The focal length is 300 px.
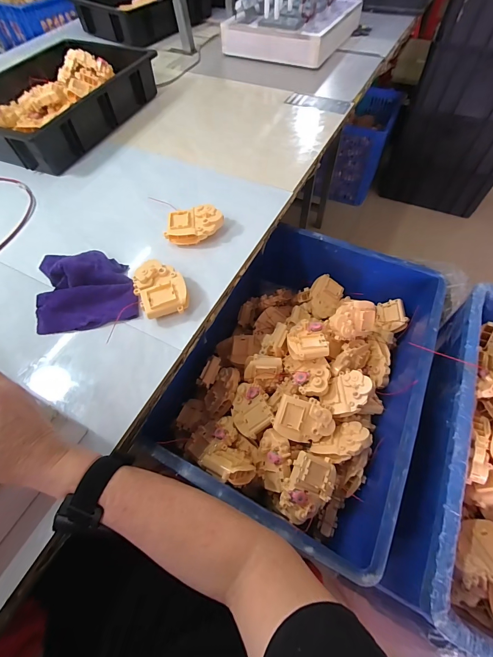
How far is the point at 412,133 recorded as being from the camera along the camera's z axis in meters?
1.408

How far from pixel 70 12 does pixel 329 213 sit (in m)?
1.317

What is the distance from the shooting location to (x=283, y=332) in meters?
0.580

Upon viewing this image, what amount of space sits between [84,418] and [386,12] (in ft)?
5.373

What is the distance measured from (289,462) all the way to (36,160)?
756mm

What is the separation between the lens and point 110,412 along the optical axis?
387mm

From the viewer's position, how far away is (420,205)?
1616 millimetres

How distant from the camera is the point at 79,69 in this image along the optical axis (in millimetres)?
783

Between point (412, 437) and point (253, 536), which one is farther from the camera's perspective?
point (412, 437)

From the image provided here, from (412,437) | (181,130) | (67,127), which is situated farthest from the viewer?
(181,130)

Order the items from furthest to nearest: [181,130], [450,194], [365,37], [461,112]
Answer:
[450,194]
[461,112]
[365,37]
[181,130]

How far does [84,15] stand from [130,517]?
1.437 m

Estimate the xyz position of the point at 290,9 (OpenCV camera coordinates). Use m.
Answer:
(0.132, -0.951, 0.908)

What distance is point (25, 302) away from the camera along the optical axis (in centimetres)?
46.2

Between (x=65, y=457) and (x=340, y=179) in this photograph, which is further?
(x=340, y=179)

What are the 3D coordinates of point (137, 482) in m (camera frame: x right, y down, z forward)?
(-0.099, 0.140, 0.276)

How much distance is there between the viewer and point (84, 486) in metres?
0.266

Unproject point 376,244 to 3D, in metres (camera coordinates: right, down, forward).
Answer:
(0.662, -0.425, 1.549)

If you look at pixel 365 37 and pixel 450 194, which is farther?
pixel 450 194

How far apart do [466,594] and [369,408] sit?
0.868ft

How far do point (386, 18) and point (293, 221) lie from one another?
754 millimetres

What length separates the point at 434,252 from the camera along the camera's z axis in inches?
60.67

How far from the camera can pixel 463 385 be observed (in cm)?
46.5
